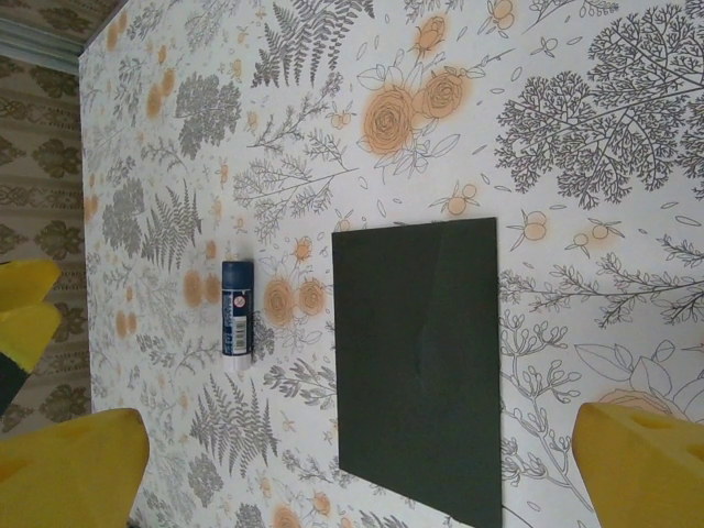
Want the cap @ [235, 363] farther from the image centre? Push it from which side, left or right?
right
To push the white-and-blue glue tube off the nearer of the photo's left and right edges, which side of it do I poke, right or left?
right
